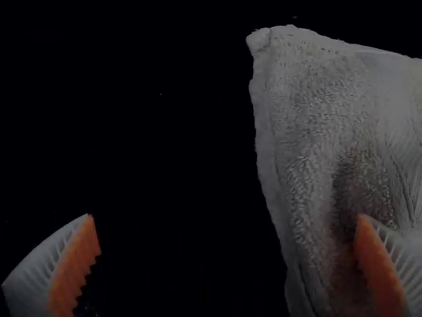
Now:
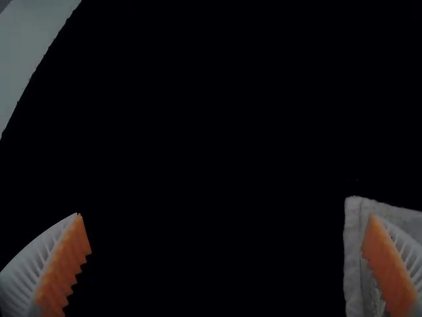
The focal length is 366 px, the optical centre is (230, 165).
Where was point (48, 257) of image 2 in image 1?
on the gripper
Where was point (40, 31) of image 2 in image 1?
out of view
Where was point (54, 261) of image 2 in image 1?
on the gripper
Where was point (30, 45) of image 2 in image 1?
out of view
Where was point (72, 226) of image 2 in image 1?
on the gripper
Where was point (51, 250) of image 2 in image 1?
on the gripper
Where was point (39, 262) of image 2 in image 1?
on the gripper
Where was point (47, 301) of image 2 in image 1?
on the gripper
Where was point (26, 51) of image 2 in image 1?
out of view
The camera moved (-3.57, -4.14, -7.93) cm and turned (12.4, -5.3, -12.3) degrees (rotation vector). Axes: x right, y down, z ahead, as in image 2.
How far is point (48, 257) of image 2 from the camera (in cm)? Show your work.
Match in image 1: it moves with the camera, so can't triangulate
Depth by eye ~ 8.7 cm
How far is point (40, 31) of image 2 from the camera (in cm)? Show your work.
Match in image 1: out of view, so can't triangulate
Depth by eye ~ 41.5 cm
